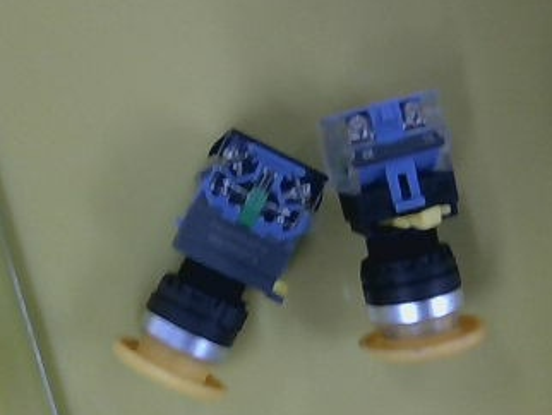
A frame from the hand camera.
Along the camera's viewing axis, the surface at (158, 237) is 25.5 centimeters out.
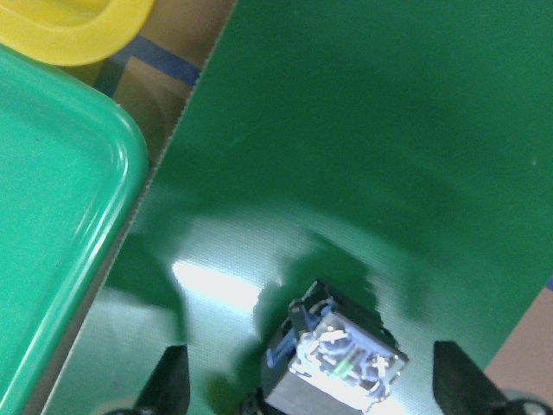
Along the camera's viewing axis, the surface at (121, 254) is 14.1 centimeters out.
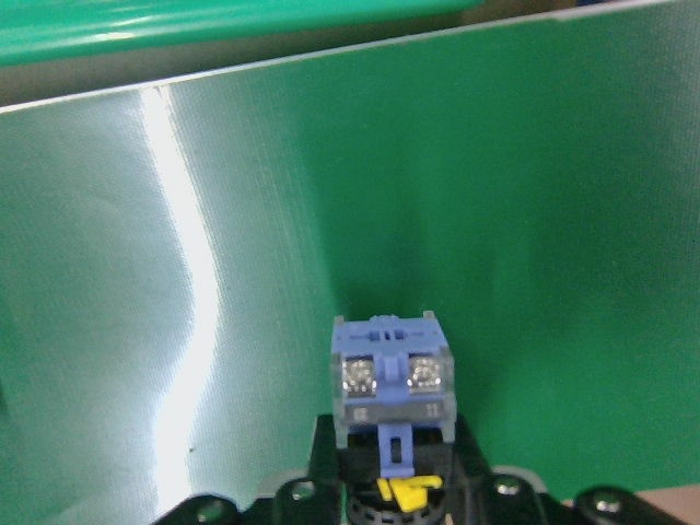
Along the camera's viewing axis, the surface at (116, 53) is 17.9 centimeters out.
